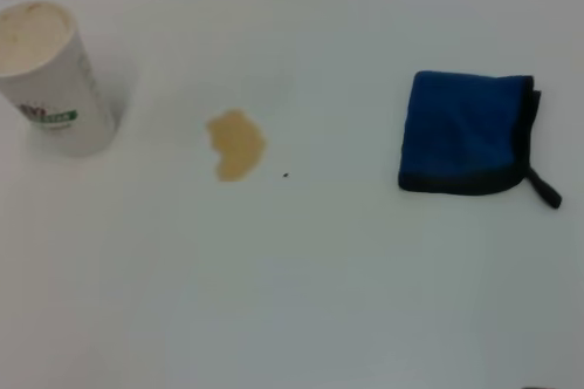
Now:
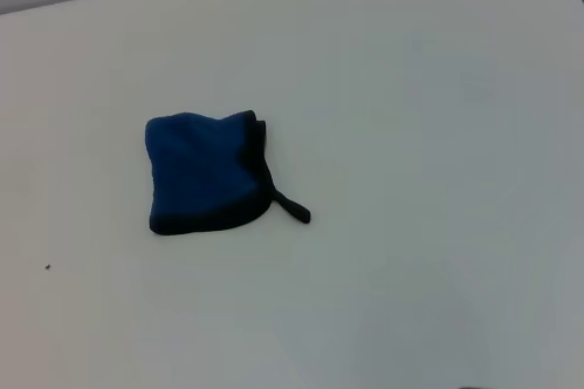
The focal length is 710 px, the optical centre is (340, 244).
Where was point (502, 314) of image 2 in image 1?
out of view
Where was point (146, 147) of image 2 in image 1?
[410, 96]
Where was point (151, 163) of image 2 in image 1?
[407, 115]
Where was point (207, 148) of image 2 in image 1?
[468, 110]
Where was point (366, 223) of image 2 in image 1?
out of view
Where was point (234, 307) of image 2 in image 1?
[462, 275]
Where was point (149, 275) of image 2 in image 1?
[385, 222]
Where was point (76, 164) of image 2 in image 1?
[338, 100]
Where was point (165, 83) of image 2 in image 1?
[437, 37]
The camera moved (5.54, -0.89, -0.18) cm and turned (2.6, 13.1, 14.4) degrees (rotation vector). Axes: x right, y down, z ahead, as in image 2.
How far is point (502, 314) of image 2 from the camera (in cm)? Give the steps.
In image 1: out of view, so can't triangulate
Depth by eye ≈ 52.0 cm
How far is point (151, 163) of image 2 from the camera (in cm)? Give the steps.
In image 1: (407, 115)
Lens distortion: small
Corrected for the turn = (407, 115) rotated by (-2.6, -13.1, -14.4) degrees = (215, 155)
Disparity in x = 215 − 151 = 64 px
Pixels from centre = 215 − 340 = -125 px
Depth = (focal length × move right − pixels from centre × move ahead) ÷ disparity = (710 × 5.54 − (-125) × (-0.18)) ÷ 64 = (3933.4 − 22.5) ÷ 64 = 3910.9 ÷ 64 = 61.1 cm
